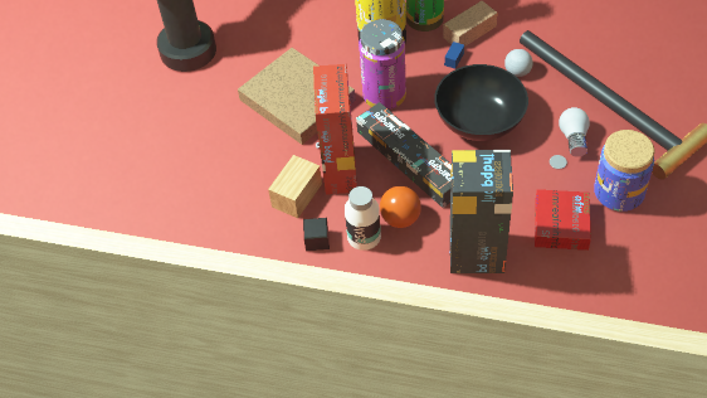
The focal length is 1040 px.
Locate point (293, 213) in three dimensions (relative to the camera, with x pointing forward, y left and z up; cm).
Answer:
(144.7, 8.2, -2.0)

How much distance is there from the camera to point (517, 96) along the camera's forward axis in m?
1.521

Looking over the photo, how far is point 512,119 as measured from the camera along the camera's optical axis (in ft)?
4.972

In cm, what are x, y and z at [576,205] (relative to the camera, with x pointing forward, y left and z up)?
(140.3, -30.4, -1.0)

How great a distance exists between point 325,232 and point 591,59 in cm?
52.4

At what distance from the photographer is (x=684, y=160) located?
145.4cm

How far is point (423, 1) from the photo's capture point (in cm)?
159.8

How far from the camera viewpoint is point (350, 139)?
1375mm

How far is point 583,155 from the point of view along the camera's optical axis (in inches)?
57.90

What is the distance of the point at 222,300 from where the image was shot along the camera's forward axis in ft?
3.002

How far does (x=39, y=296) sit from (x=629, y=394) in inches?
21.48

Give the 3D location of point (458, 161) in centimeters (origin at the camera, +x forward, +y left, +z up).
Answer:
(126.1, -12.8, 4.5)

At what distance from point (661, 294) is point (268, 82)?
0.649m

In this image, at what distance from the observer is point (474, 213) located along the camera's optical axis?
126.9 cm

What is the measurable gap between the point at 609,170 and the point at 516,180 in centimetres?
14.9

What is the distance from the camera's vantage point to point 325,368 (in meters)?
0.978
